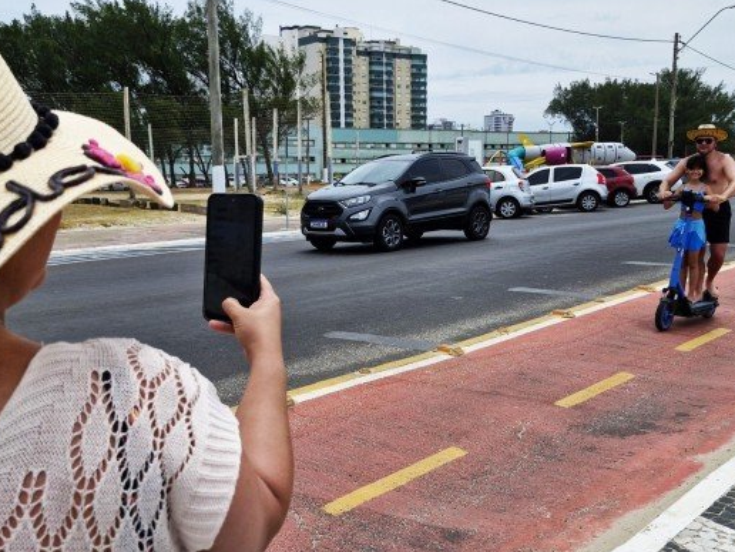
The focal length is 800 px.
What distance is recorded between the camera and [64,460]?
998mm

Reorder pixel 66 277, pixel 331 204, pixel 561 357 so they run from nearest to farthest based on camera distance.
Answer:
1. pixel 561 357
2. pixel 66 277
3. pixel 331 204

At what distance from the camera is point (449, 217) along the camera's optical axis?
50.8ft

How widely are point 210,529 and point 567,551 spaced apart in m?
2.46

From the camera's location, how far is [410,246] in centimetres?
1529

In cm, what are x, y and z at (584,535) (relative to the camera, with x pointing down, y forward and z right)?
(109, 335, 91)

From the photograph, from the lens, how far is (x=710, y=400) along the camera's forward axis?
5.13 metres

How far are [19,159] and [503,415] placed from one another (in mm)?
4106

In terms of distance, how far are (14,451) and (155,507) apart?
0.20m

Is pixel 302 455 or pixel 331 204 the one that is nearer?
pixel 302 455

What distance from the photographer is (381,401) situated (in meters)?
5.09

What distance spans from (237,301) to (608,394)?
4335 mm

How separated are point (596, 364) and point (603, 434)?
1554 millimetres

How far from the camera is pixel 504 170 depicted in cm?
2429

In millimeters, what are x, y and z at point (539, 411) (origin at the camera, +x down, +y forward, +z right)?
(831, 4905, 1055)

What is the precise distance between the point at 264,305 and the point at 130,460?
0.42 metres

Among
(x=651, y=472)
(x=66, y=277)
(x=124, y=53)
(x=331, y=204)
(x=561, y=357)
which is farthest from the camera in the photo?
(x=124, y=53)

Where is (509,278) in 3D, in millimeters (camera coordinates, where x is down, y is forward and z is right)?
(38, 10653, 1892)

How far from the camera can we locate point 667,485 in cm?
384

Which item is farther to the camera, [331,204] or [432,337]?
[331,204]

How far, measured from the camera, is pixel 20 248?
1.07m

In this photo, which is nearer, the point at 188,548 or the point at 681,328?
the point at 188,548

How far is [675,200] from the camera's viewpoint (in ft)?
23.8
